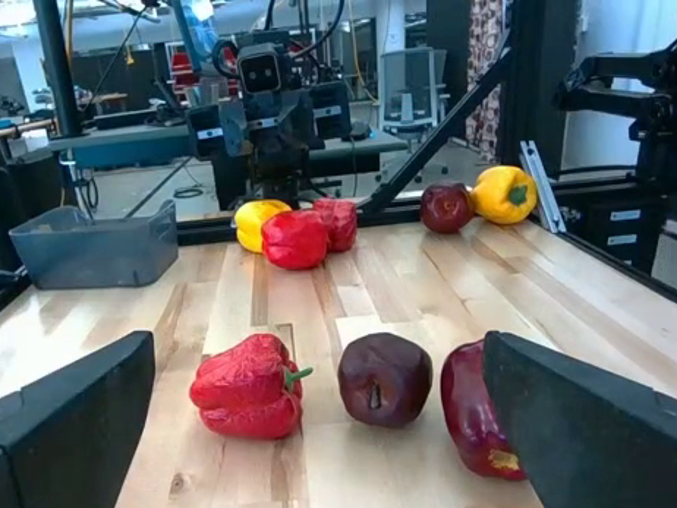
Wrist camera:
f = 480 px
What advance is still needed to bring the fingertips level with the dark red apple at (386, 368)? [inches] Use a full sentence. The axial distance from the jaws to the dark red apple at (386, 368) is 6.7 inches.
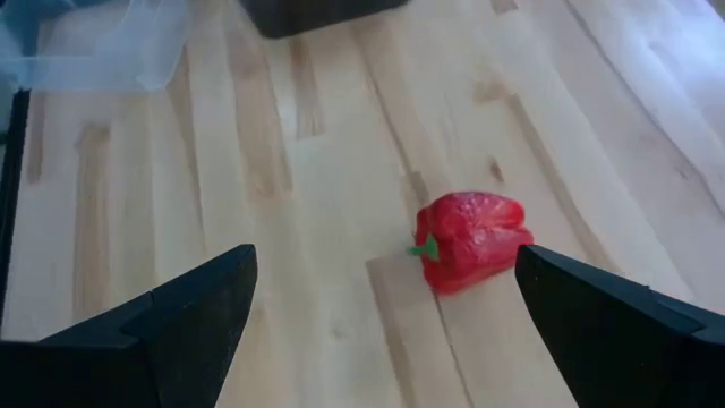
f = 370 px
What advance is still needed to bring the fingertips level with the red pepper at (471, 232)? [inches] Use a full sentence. The axial distance from the jaws to the red pepper at (471, 232) is 4.9 inches.
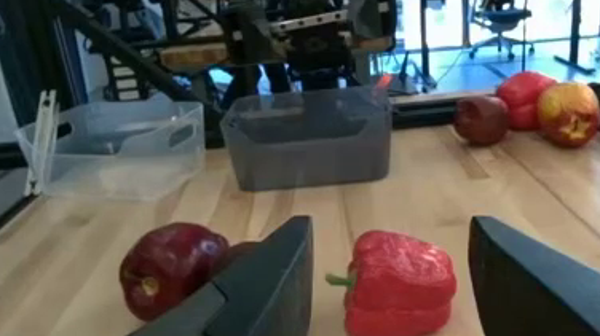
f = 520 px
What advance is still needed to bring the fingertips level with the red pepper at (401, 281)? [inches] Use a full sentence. The axial distance from the jaws to the red pepper at (401, 281) is 7.4 inches.
